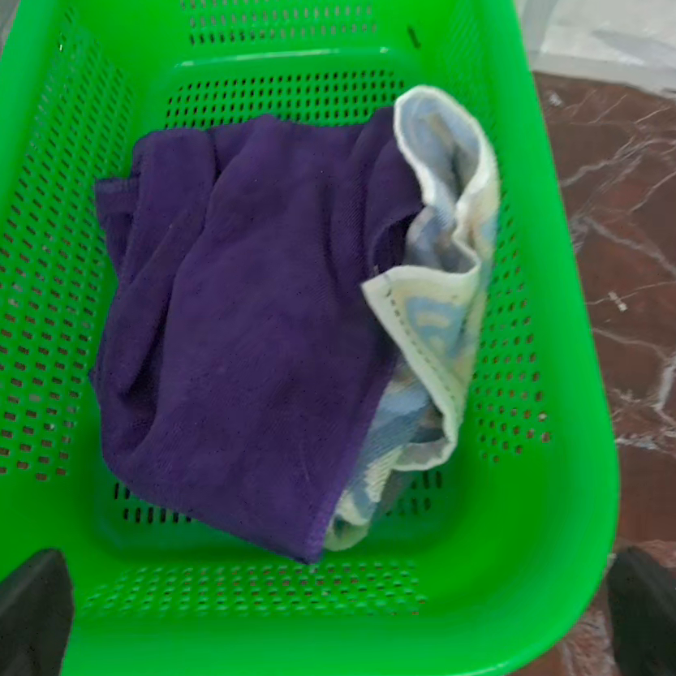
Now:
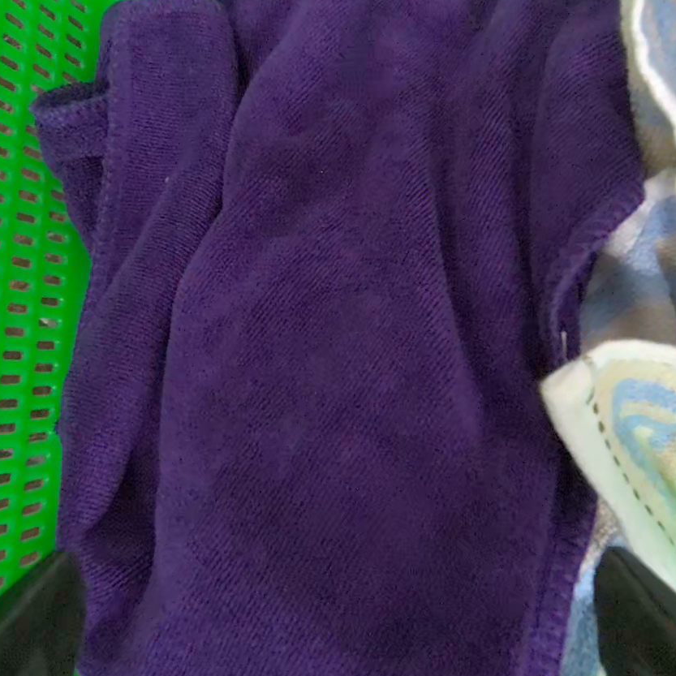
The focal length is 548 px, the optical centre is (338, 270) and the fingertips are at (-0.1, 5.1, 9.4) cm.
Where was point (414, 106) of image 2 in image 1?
[315, 182]
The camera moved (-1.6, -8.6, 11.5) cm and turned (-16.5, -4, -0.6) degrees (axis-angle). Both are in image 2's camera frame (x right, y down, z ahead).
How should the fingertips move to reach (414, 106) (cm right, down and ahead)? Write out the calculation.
Same point in image 1: (315, 182)
Lens distortion: small
Corrected for the turn = (315, 182) rotated by (16.5, 4, 0.6) degrees = (355, 7)
Disparity in y = 7 - 106 = -99 px
Pixels from centre = 7 - 270 = -263 px
Depth = (focal length × move down - pixels from centre × move ahead) / disparity = (548 × (-8.6) - (-263) × 11.5) / (-99) = (-4712.8 - (-3024.5)) / (-99) = -1688.3 / (-99) = 17.1 cm
Right of the camera ≈ 2.4 cm
Down from the camera ≈ -4.8 cm
From the fingertips = (right, down, depth) - fingertips = (2.4, -4.8, 17.1) - (-0.1, 5.1, 9.4) = (2.5, -9.9, 7.7) cm
Would the fingertips close on that exact spot? no
